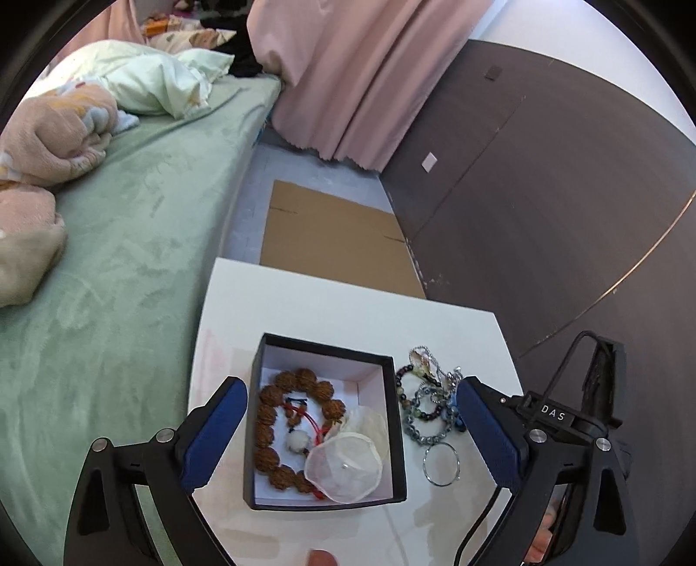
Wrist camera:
Can you tell how far the spot at (376, 186) is from the camera (cm)? A rough figure will do. 153
At what distance from the camera does the spot at (337, 369) appear (cm)? A rough figure will do. 21
Please identify which of the spot at (456, 450) and the spot at (335, 232) is nearest the camera. spot at (456, 450)
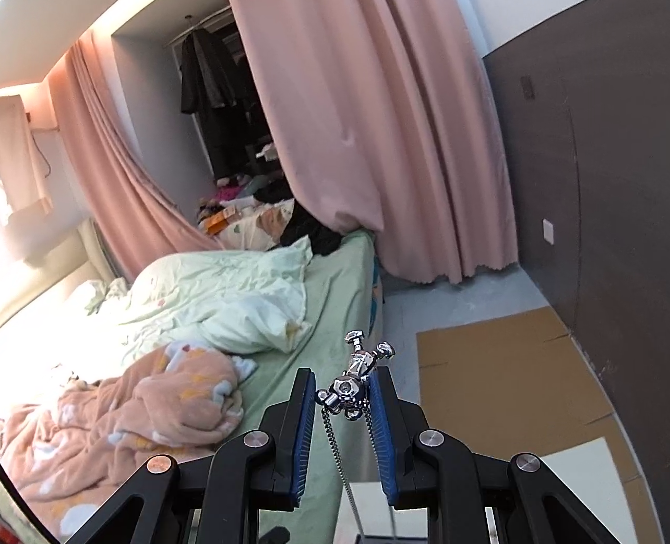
Can you tell how far the spot at (323, 21) is from the camera (cm)? A rough figure will do. 121
At what distance from the camera does the spot at (321, 212) appear (cm)? A rough figure will do. 142
Please identify which of the spot at (207, 421) and the spot at (494, 145) is nearest the camera. spot at (207, 421)
